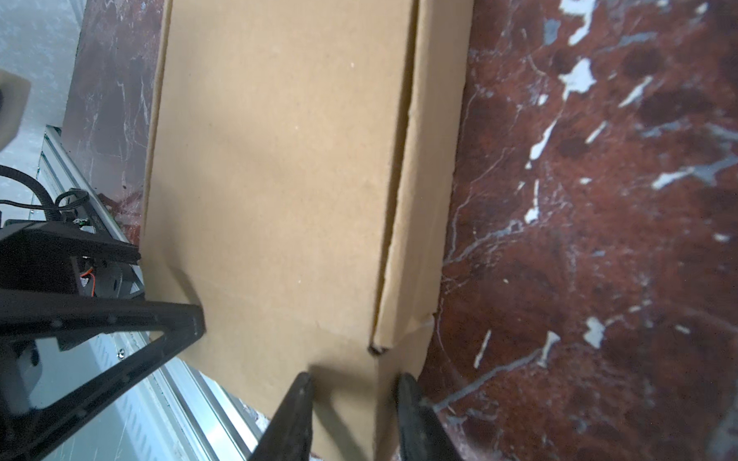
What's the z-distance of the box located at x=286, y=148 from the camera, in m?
Roughly 0.098 m.
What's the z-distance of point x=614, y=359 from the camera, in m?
Roughly 0.096 m.
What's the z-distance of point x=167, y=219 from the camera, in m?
Roughly 0.137 m.
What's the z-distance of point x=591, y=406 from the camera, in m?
Roughly 0.098 m.
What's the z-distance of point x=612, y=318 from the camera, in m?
Roughly 0.097 m.
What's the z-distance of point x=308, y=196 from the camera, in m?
Roughly 0.093 m.
